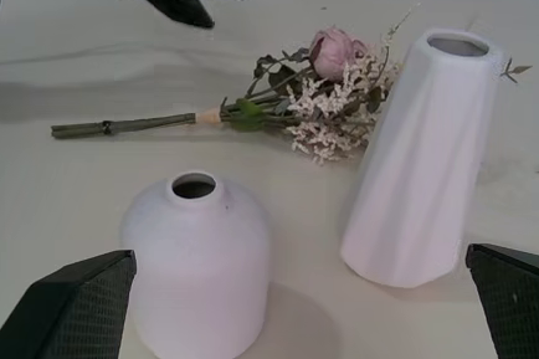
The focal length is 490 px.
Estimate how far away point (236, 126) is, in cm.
40.8
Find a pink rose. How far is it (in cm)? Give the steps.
Location: (332, 51)
Opposite edges: (321, 76), (346, 34)
Size in pixels = sqrt((346 - 321)^2 + (76 - 34)^2) = 49 px
True size: about 3.8 cm
Distance = focal length * true size / size in pixels = 490 * 3.8 / 49 = 38.0 cm
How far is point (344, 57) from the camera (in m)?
0.380
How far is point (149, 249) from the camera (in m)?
0.208
